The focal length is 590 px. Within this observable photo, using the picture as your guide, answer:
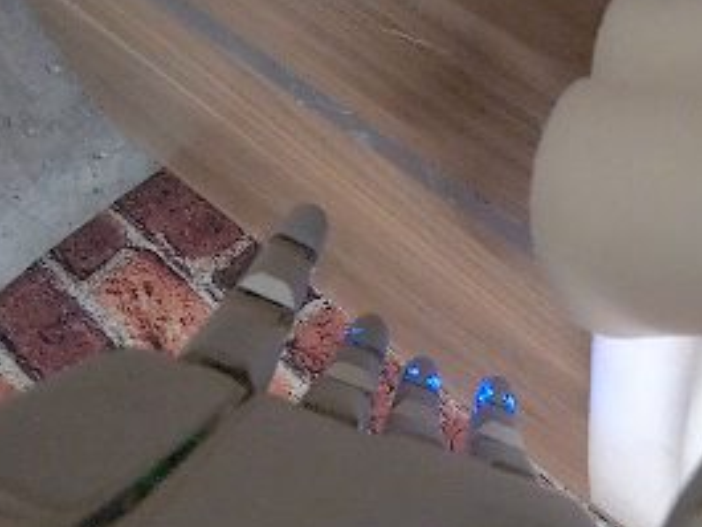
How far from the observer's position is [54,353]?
54.4 cm

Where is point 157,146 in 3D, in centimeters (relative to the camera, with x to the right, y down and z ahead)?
(-16.4, -9.5, 58.7)

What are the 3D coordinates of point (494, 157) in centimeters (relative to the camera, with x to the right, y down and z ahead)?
(5.6, -3.7, 22.1)

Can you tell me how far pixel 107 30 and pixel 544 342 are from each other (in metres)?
0.359

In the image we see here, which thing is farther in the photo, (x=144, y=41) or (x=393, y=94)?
(x=144, y=41)

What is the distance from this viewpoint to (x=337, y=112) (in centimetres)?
29.2

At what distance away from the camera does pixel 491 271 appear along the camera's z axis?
0.929 ft

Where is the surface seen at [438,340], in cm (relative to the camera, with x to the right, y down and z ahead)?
(6.4, 5.0, 40.4)

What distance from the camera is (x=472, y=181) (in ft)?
0.800

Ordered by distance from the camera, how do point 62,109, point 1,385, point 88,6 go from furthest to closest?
point 62,109, point 1,385, point 88,6

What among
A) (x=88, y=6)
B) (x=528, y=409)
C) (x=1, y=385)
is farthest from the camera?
(x=1, y=385)

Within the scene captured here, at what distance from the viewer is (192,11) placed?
0.336m

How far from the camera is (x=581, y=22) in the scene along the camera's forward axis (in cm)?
15.3

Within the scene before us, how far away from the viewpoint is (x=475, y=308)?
1.077 feet

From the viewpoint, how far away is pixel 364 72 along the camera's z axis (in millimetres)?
253

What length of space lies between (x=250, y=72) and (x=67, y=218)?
35.9cm

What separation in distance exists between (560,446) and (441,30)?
0.926 feet

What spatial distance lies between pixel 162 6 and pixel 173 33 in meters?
0.018

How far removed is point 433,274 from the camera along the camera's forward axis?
33.7 centimetres

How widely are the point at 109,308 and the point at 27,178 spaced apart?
6.59 inches

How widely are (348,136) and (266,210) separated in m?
0.203

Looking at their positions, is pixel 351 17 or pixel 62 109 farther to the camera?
pixel 62 109

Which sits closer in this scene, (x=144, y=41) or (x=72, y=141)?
(x=144, y=41)
